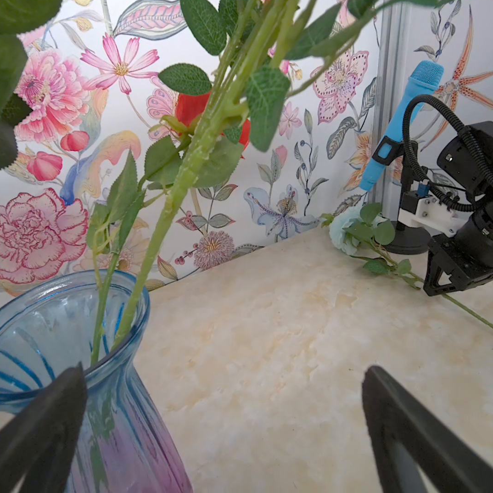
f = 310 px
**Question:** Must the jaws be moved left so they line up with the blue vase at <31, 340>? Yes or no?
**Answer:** Yes

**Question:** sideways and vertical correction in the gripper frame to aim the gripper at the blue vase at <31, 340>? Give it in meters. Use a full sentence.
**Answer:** The in-plane displacement from the gripper axis to the blue vase at <31, 340> amounts to 0.123 meters left and 0.071 meters down.

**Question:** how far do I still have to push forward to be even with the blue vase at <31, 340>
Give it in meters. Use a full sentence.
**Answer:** The along-axis distance from the fingertips to the blue vase at <31, 340> works out to 0.079 meters.

